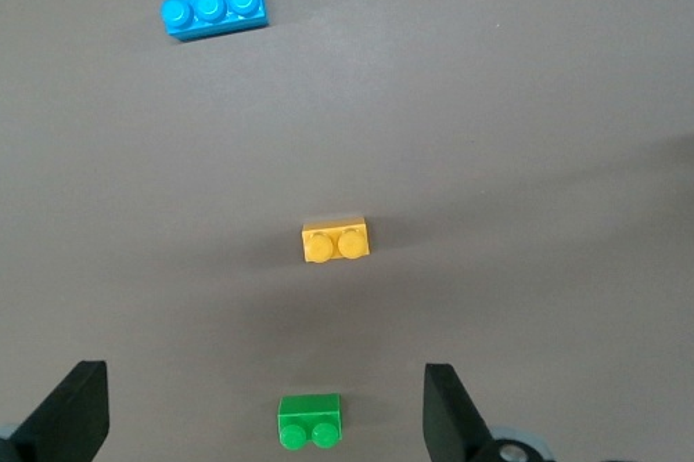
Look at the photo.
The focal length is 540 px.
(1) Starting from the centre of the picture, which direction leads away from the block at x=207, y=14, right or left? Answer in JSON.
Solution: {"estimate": "right"}
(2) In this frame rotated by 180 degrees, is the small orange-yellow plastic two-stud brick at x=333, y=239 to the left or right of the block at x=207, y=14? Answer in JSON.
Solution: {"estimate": "left"}
